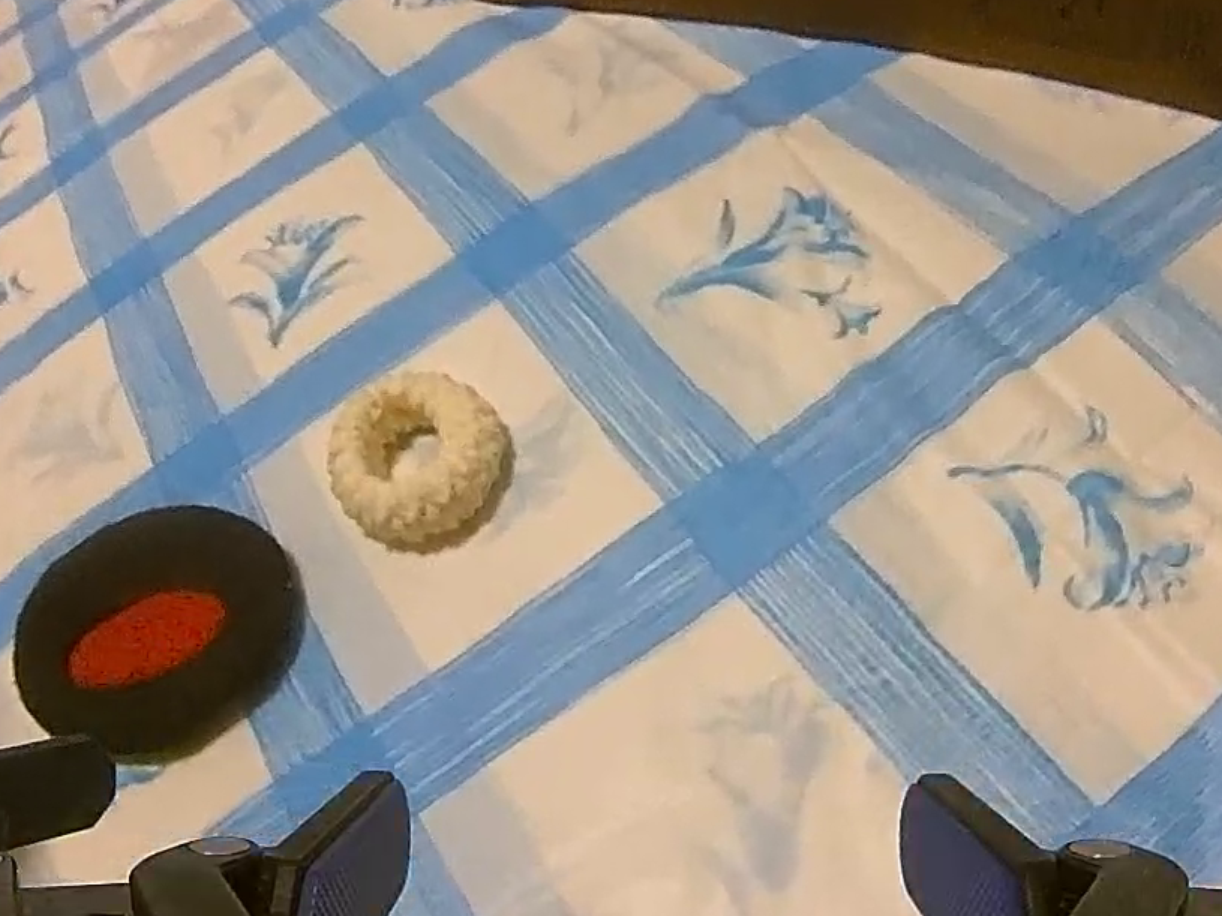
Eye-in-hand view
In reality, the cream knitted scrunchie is 0.044m wide.
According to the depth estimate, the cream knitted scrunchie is 0.263m from the camera.
